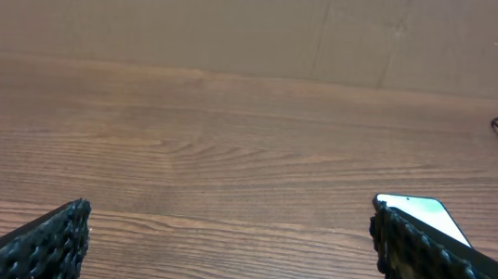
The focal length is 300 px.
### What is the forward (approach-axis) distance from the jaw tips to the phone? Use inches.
6.8in

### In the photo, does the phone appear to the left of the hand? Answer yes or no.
No

